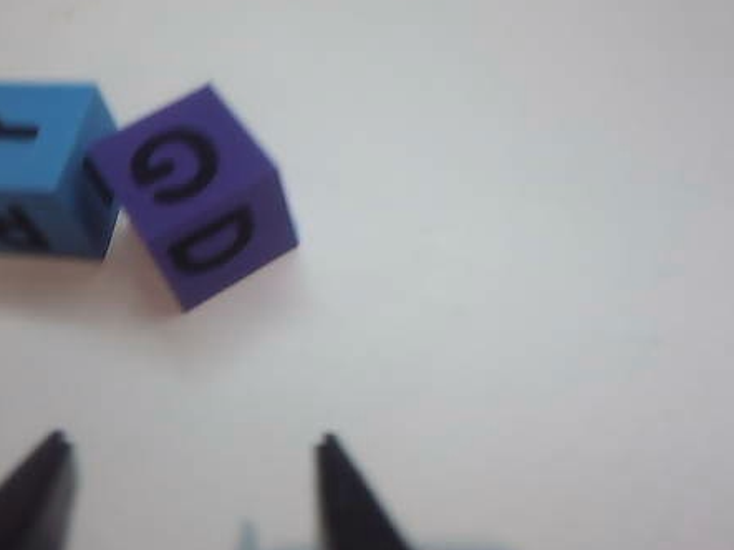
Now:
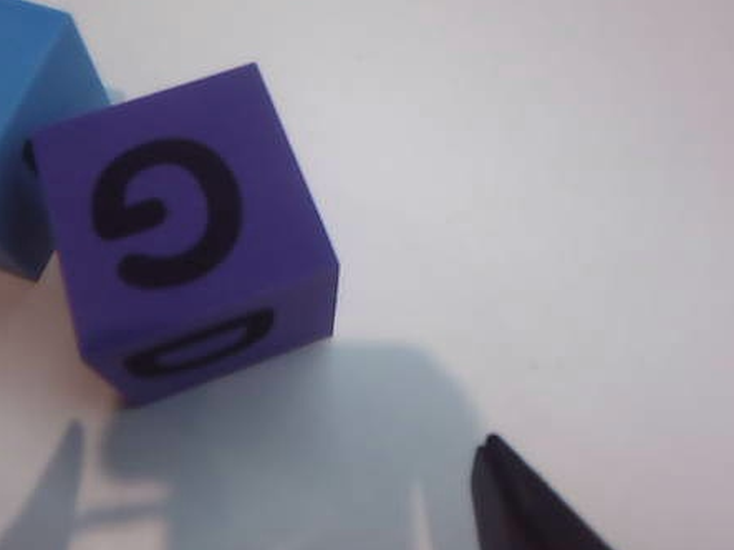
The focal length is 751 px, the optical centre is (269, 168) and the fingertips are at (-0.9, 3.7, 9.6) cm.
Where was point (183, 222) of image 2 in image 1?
[185, 168]
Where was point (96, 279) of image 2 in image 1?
[142, 207]
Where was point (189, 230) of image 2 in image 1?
[189, 171]
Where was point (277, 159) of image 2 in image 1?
[232, 125]
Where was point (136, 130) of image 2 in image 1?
[148, 130]
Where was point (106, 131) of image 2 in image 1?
[131, 136]
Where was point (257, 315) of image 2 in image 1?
[241, 213]
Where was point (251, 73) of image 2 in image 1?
[209, 88]
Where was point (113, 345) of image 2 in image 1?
[160, 240]
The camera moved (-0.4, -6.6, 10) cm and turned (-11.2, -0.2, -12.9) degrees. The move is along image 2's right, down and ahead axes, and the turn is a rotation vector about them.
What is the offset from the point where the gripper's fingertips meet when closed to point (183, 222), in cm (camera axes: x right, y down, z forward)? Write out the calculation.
In image 1: (185, 168)
Lens distortion: small
Corrected for the turn = (185, 168) rotated by (11.2, 0.2, 12.9) degrees = (205, 1)
Disparity in y = 1 - 222 = -221 px
Pixels from centre = 1 - 168 = -167 px
Depth = (focal length * move down - pixels from centre * move ahead) / disparity = (751 * (-6.6) - (-167) * 10) / (-221) = (-4956.6 - (-1670)) / (-221) = -3286.6 / (-221) = 14.9 cm
Right of the camera = (x - centre x) * depth / focal length = (183 - 269) * 14.9 / 751 = -1.7 cm
Down from the camera = (y - centre y) * depth / focal length = (222 - 168) * 14.9 / 751 = 1.1 cm
Offset = (right, down, depth) - fingertips = (-1.7, 1.1, 14.9) - (-0.9, 3.7, 9.6) = (-0.8, -2.6, 5.3) cm
Between the fingers? no
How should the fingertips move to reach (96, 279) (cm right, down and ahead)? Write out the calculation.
In image 1: (142, 207)
Lens distortion: small
Corrected for the turn = (142, 207) rotated by (11.2, 0.2, 12.9) degrees = (154, 31)
Disparity in y = 31 - 279 = -248 px
Pixels from centre = 31 - 168 = -137 px
Depth = (focal length * move down - pixels from centre * move ahead) / disparity = (751 * (-6.6) - (-137) * 10) / (-248) = (-4956.6 - (-1370)) / (-248) = -3586.6 / (-248) = 14.5 cm
Right of the camera = (x - centre x) * depth / focal length = (96 - 269) * 14.5 / 751 = -3.3 cm
Down from the camera = (y - centre y) * depth / focal length = (279 - 168) * 14.5 / 751 = 2.1 cm
Offset = (right, down, depth) - fingertips = (-3.3, 2.1, 14.5) - (-0.9, 3.7, 9.6) = (-2.4, -1.6, 4.9) cm
Between the fingers? no
